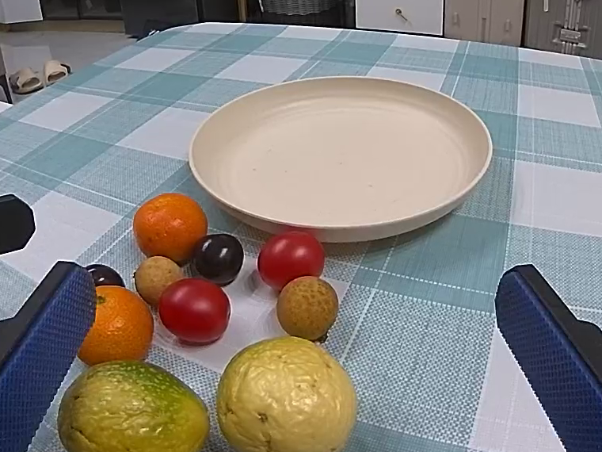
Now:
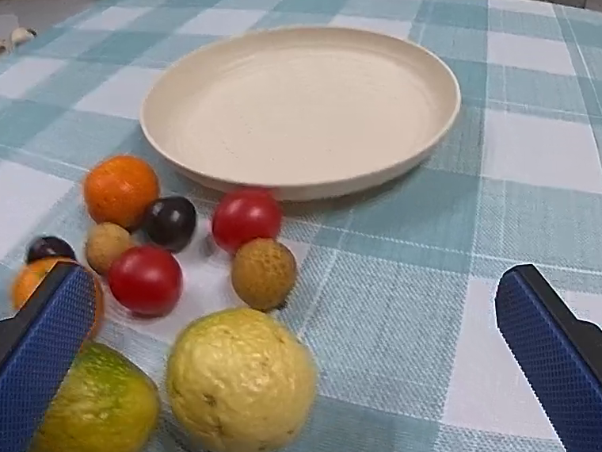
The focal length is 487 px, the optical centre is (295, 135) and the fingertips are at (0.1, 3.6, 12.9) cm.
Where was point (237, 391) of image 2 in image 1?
[288, 409]
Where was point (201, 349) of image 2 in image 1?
[255, 371]
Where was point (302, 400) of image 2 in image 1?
[345, 421]
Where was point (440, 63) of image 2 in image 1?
[473, 115]
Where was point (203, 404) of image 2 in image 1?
[255, 420]
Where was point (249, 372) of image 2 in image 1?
[299, 392]
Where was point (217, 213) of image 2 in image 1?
[263, 251]
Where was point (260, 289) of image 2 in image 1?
[305, 322]
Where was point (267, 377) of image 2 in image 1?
[315, 398]
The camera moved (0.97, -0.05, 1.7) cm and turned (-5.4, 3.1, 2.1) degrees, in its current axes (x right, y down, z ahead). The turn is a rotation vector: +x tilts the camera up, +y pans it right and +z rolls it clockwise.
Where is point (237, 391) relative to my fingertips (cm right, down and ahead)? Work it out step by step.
Same point in image 1: (288, 409)
Lens distortion: too large to triangulate
Depth ~ 12.5 cm
Right of the camera ~ -1.7 cm
Down from the camera ~ 7.3 cm
Offset = (right, down, depth) - fingertips = (-1.7, 7.3, 12.5) - (0.1, 3.6, 12.9) = (-1.8, 3.7, -0.4) cm
If I closed now, would that point be between the fingertips? no
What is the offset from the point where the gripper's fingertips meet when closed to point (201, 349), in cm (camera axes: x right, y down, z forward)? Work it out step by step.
Same point in image 1: (255, 371)
Lens distortion: too large to triangulate
Depth ~ 13.5 cm
Right of the camera ~ -2.9 cm
Down from the camera ~ 6.5 cm
Offset = (right, down, depth) - fingertips = (-2.9, 6.5, 13.5) - (0.1, 3.6, 12.9) = (-3.0, 2.9, 0.6) cm
If I closed now, would that point be between the fingertips? no
